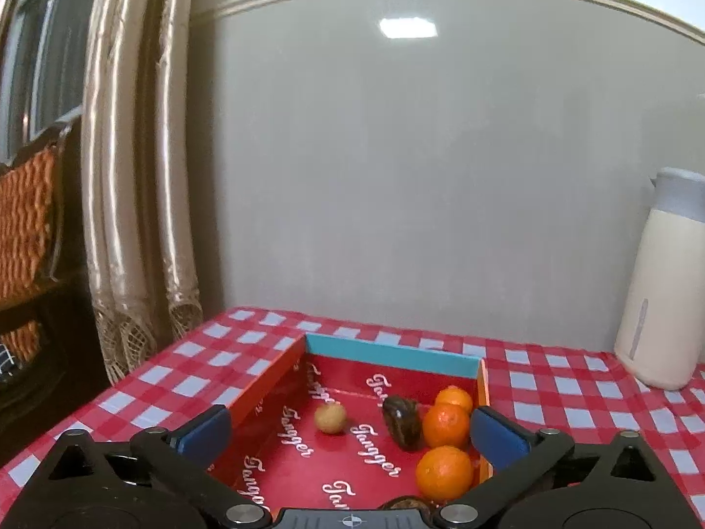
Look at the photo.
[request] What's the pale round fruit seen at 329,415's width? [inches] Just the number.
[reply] 1.0
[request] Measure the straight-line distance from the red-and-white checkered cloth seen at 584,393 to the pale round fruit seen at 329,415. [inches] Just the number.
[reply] 11.0
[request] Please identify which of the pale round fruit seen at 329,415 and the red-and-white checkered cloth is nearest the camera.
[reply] pale round fruit
